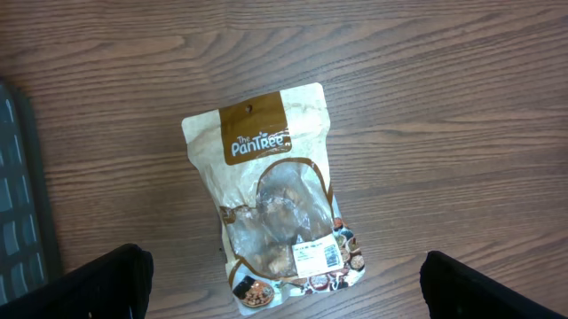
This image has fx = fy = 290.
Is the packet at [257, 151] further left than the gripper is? yep
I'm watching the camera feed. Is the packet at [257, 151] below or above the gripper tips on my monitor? above
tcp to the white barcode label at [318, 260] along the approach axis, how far 15.4 centimetres
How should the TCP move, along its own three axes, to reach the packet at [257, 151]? 2.8 centimetres to the left / 4.8 centimetres down / 19.4 centimetres forward
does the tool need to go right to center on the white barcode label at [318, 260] yep
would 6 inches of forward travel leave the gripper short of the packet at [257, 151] yep
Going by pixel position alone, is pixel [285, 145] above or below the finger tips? above
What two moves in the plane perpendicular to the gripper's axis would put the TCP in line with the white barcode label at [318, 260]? 3.5 centimetres to the right / 15.6 centimetres down
